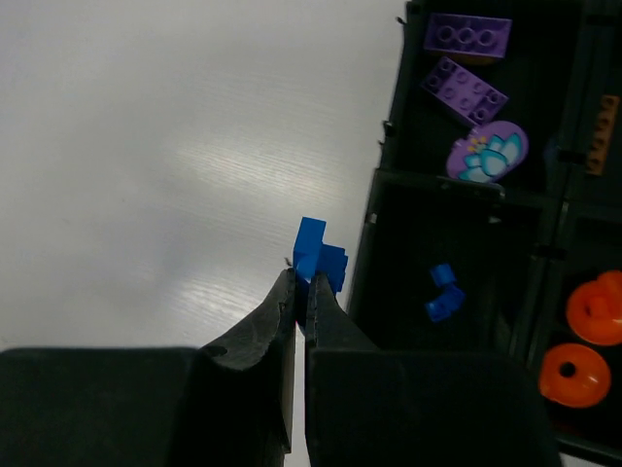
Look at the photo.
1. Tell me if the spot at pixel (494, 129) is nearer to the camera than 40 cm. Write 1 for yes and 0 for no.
1
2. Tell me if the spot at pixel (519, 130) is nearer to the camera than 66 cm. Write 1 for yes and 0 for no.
1
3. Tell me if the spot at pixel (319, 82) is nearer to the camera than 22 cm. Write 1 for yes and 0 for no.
0
